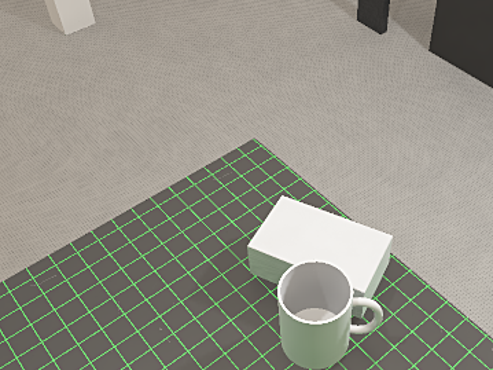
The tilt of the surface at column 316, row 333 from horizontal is 90°.
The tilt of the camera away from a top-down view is 43°.
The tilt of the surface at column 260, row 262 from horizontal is 90°.
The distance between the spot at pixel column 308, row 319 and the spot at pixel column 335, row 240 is 10.6 cm.
